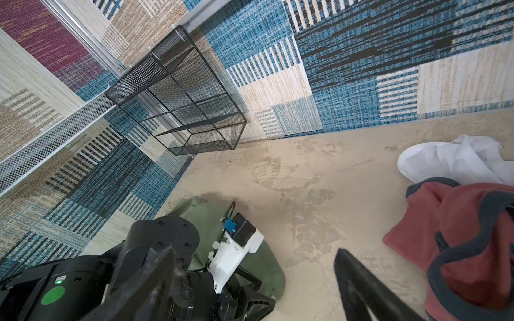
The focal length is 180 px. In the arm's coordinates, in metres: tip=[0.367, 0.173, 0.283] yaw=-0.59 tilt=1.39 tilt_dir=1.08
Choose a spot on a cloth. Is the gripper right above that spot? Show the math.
Cloth: pixel (452, 234)
Where the gripper would land: below the picture
Error right in the picture ≈ 0.141 m
Error up in the picture ≈ 0.051 m
Picture right, in the arm's axes = (cos(yaw), sin(yaw)) = (cos(-0.59), sin(-0.59)) = (0.831, -0.556)
Picture up, in the arm's axes = (-sin(yaw), cos(yaw)) = (0.556, 0.831)
Move = error right · picture right + error up · picture up = 0.141 · (0.831, -0.556) + 0.051 · (0.556, 0.831) = (0.146, -0.036) m
New position = tip + move = (0.367, 0.173) + (0.146, -0.036) = (0.513, 0.137) m
Length of the move = √(0.146² + (-0.036)²) = 0.150 m
Lined up (within 0.02 m)? 0.150 ≥ 0.02, so no
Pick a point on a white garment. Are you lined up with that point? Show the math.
White garment: pixel (468, 161)
Where the gripper would land: below the picture
Error right in the picture ≈ 0.248 m
Error up in the picture ≈ 0.161 m
Picture right, in the arm's axes = (cos(yaw), sin(yaw)) = (cos(-0.59), sin(-0.59)) = (0.831, -0.556)
Picture up, in the arm's axes = (-sin(yaw), cos(yaw)) = (0.556, 0.831)
Move = error right · picture right + error up · picture up = 0.248 · (0.831, -0.556) + 0.161 · (0.556, 0.831) = (0.296, -0.004) m
New position = tip + move = (0.367, 0.173) + (0.296, -0.004) = (0.663, 0.169) m
Length of the move = √(0.296² + (-0.004)²) = 0.296 m
Lined up (within 0.02 m)? 0.296 ≥ 0.02, so no
